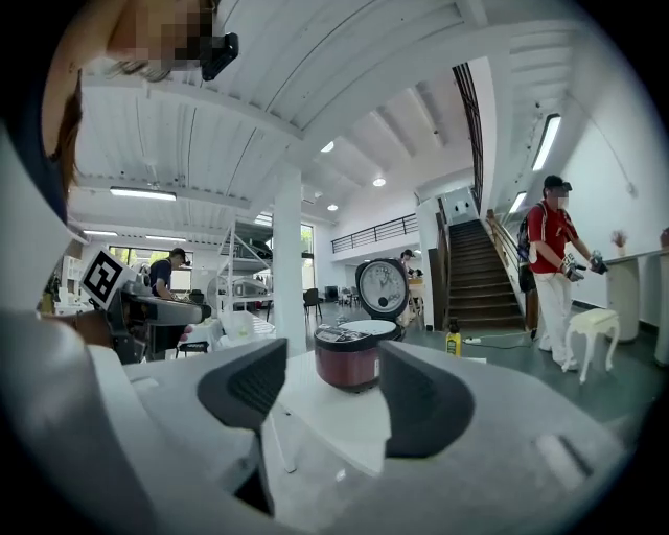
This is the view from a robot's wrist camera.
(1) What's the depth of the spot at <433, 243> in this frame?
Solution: 2.61m
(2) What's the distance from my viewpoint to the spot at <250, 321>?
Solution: 2.08m
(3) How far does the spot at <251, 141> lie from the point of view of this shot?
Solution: 1.57m
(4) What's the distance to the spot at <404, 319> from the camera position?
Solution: 2.55m
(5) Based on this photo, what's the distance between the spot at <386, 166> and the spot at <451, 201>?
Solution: 2.87m
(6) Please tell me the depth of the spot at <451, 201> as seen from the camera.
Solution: 4.96m
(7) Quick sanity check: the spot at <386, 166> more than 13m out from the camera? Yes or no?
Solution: No
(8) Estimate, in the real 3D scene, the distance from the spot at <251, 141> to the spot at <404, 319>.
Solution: 3.54m
